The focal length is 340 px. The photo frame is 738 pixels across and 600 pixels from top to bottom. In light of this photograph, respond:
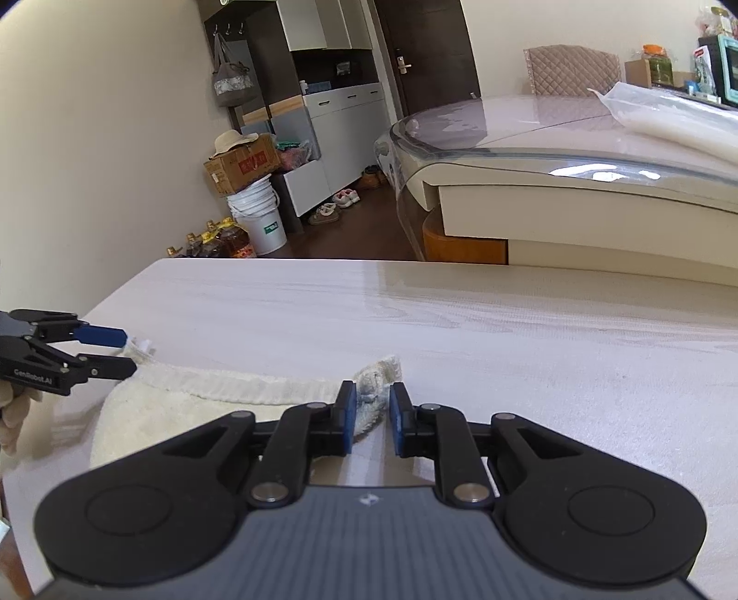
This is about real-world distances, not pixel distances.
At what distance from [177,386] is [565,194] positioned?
26.2 centimetres

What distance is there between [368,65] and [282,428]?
11.446 ft

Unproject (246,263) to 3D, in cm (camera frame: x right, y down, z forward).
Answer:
(-14.1, -5.7, 37.2)

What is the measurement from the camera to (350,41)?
222.4 cm

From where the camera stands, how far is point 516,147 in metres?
0.182

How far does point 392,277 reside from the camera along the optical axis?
0.874 feet

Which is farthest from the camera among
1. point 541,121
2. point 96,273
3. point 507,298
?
point 96,273

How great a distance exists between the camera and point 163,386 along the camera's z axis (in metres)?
0.182

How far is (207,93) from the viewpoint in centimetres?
169.9

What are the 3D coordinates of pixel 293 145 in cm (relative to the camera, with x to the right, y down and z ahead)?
(-51.4, -113.4, 208.9)

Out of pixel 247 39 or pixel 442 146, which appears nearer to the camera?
pixel 442 146

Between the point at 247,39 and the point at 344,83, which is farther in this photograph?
the point at 344,83

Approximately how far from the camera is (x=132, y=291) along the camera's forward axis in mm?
408

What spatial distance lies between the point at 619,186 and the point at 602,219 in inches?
1.06

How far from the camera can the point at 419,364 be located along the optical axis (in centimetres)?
18.4

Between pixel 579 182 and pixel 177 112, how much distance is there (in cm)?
220.5

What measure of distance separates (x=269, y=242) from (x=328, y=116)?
107.3cm

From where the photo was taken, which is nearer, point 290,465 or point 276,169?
point 290,465

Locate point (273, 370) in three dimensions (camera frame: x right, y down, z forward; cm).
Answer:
(-6.0, 3.6, 20.7)

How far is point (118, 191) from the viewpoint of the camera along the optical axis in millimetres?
1377

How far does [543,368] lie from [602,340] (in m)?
0.043

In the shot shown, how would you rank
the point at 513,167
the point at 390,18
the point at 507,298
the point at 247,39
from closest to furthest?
the point at 513,167, the point at 507,298, the point at 247,39, the point at 390,18

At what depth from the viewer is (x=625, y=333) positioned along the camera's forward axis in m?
0.158
